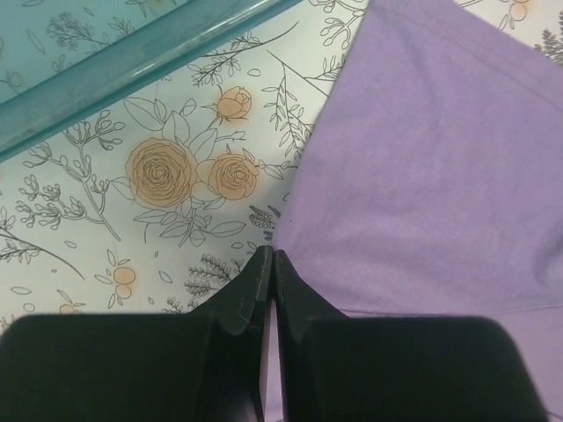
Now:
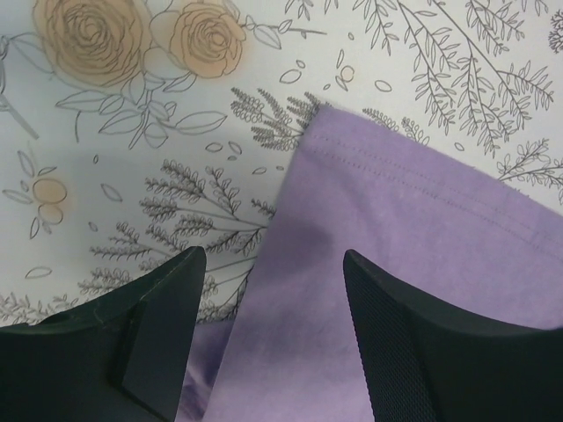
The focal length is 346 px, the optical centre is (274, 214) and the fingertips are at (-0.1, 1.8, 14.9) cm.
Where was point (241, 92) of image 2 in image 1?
[256, 208]
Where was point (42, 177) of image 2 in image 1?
[120, 266]
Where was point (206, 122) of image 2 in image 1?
[231, 228]
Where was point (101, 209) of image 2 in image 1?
[157, 288]
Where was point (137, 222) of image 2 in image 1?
[182, 298]
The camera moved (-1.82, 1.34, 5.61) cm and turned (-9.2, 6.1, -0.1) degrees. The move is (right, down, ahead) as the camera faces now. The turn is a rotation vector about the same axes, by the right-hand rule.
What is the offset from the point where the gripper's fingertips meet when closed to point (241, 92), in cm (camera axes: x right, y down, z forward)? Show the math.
Same point in image 1: (256, 208)
Lens distortion: small
Without the rotation = (256, 208) rotated by (9.2, -6.1, 0.1) degrees = (218, 151)
Shift in y = 151 - 92 = 59 px
Pixels from centre = 151 - 214 = -63 px
Depth = (focal length * move down - pixels from centre * move ahead) / shift = (346 * 1.34 - (-63) * 5.61) / 59 = (463.64 - (-353.43)) / 59 = 817.07 / 59 = 13.8 cm
Right of the camera = (x - centre x) * depth / focal length = (241 - 274) * 13.8 / 346 = -1.3 cm
Down from the camera = (y - centre y) * depth / focal length = (92 - 214) * 13.8 / 346 = -4.9 cm
Offset = (right, down, depth) - fingertips = (-1.3, -4.9, 13.8) - (-0.1, 1.8, 14.9) = (-1.2, -6.7, -1.1) cm
Between the fingers? no
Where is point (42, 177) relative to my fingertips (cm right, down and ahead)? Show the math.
Same point in image 1: (120, 266)
Lens distortion: small
Without the rotation = (120, 266) rotated by (9.2, -6.1, 0.1) degrees = (76, 211)
Shift in x = 76 - 42 = 34 px
Pixels from centre = 76 - 274 = -198 px
Depth = (focal length * move right - pixels from centre * move ahead) / shift = (346 * (-1.82) - (-198) * 5.61) / 34 = (-629.72 - (-1110.78)) / 34 = 481.06 / 34 = 14.1 cm
Right of the camera = (x - centre x) * depth / focal length = (42 - 274) * 14.1 / 346 = -9.5 cm
Down from the camera = (y - centre y) * depth / focal length = (177 - 214) * 14.1 / 346 = -1.5 cm
Offset = (right, down, depth) - fingertips = (-9.5, -1.5, 14.1) - (-0.1, 1.8, 14.9) = (-9.4, -3.3, -0.8) cm
Between the fingers? no
